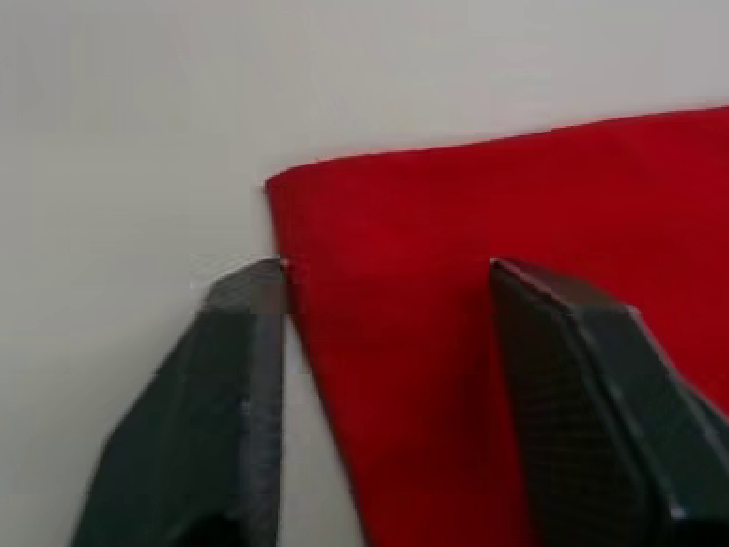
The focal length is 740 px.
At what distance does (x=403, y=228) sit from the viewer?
0.105 meters

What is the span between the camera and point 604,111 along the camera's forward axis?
0.122 m

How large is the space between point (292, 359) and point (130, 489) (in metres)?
0.039

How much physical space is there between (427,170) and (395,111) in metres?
0.011

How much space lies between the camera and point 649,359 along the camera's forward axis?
0.069 metres

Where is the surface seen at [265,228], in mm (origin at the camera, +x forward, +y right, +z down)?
(106, -14, -7)

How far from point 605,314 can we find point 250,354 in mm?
34

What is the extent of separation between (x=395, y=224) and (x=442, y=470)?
3.4 centimetres

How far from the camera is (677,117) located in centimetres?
12.3

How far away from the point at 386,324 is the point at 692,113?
67 millimetres

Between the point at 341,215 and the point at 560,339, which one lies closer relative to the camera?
the point at 560,339

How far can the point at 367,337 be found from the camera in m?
0.095

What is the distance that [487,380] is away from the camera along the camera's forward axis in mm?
95

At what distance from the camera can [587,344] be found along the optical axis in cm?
7.0

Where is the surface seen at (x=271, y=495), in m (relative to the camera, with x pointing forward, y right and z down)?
(0.075, -0.009, 0.022)

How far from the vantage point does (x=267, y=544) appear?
0.230 ft

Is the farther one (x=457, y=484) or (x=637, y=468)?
(x=457, y=484)

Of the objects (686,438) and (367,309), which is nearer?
(686,438)

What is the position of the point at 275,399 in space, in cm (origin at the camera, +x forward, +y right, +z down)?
(7.6, -0.9, 1.3)

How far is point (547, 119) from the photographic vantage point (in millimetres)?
120
